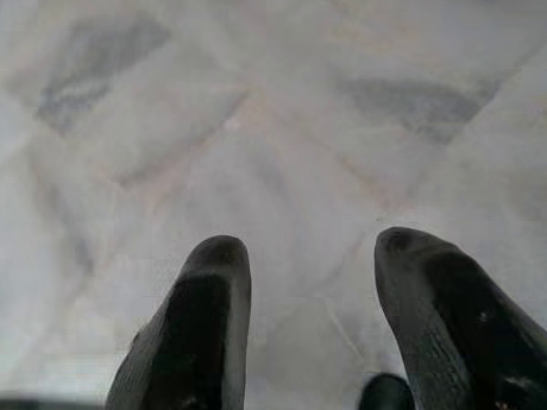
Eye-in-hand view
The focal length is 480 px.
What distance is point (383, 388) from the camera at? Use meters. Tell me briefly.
The z-distance from the camera to point (383, 388) is 0.611 meters.
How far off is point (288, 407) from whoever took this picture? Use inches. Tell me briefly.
The estimated depth of point (288, 407) from the camera is 24.9 inches.
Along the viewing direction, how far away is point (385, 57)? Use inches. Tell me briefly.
In this image, the depth of point (385, 57) is roughly 29.7 inches.
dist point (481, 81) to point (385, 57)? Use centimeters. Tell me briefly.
As the crow flies, point (481, 81) to point (385, 57) is 14.6 centimeters.
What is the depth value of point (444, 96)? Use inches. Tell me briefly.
The estimated depth of point (444, 96) from the camera is 28.0 inches.
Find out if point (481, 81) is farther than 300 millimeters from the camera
yep
